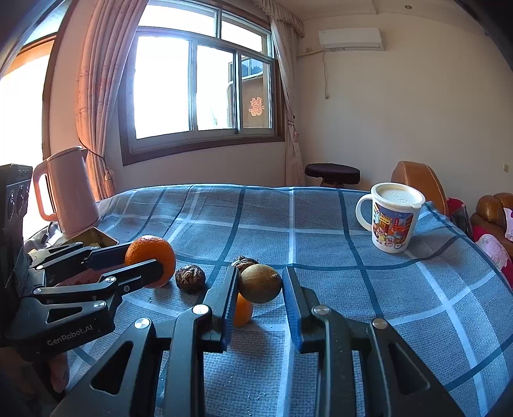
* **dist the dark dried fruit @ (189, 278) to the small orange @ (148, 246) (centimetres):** 9
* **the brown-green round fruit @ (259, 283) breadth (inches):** 1
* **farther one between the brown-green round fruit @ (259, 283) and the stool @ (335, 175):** stool
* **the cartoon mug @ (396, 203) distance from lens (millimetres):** 236
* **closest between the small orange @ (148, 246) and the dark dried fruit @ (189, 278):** small orange
